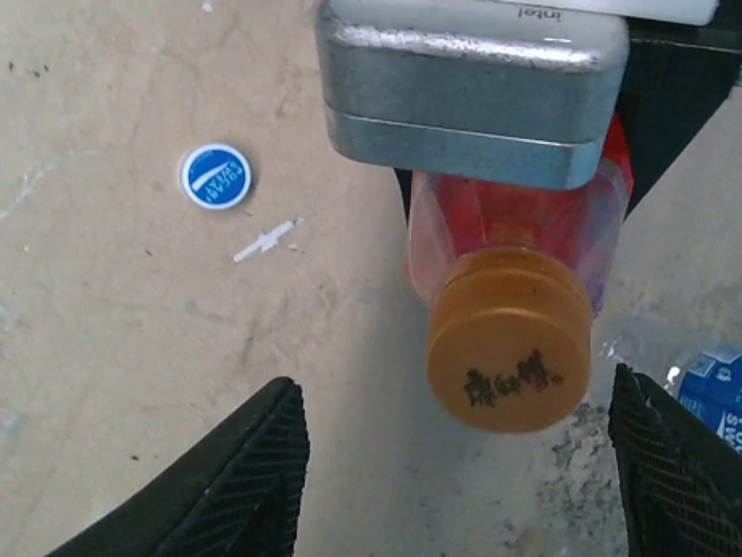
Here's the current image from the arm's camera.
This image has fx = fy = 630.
Q: Would the lens need a longer focus distance for the orange-brown cap at column 510, row 317 than for the blue cap at column 216, row 171?
A: no
Q: Turning the image 90 degrees clockwise, in which half would the blue cap at column 216, row 171 land, bottom or top?
A: top
Q: Counting items across the picture from one side, which side, right or left, should you count from for the orange-brown cap at column 510, row 317 to be counted after the blue cap at column 216, row 171?
A: left
